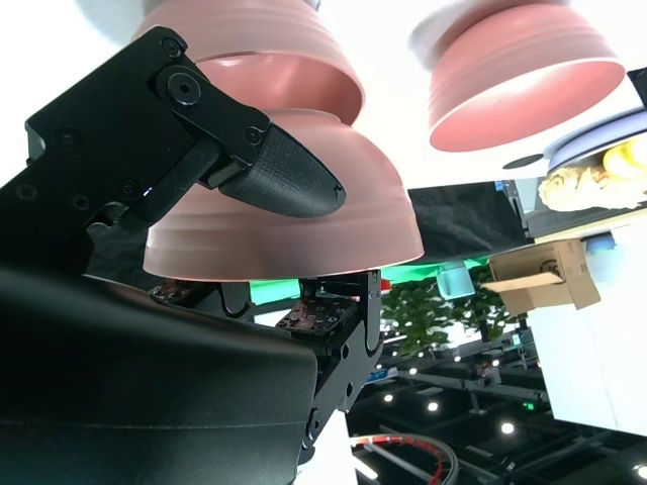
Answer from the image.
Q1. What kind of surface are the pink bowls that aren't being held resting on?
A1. A plain white surface

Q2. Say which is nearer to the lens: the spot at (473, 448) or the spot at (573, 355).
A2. the spot at (573, 355)

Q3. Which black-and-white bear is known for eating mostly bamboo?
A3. The giant panda

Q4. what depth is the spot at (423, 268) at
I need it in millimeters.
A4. 899 millimetres

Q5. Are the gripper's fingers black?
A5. Yes, they are

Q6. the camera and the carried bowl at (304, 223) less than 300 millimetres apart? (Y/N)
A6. Y

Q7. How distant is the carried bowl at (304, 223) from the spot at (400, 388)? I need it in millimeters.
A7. 5482 millimetres

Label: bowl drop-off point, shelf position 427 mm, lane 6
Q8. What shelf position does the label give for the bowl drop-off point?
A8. The label gives a shelf position of 427 mm.

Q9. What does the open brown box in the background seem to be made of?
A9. The box seems to be made of cardboard.

